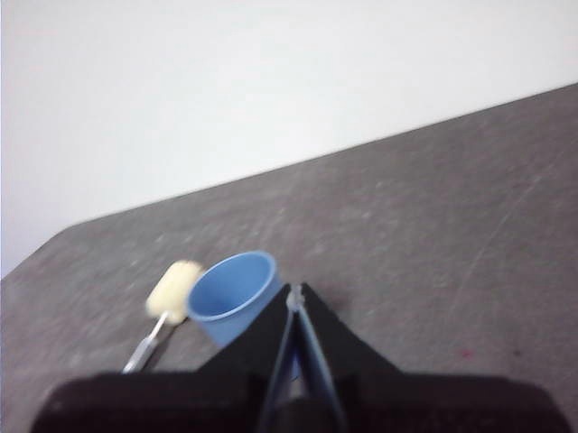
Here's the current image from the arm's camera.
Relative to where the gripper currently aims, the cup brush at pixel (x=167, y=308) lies 15.7 cm to the left and 21.6 cm down.
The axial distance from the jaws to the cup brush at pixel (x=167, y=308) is 31.2 cm.
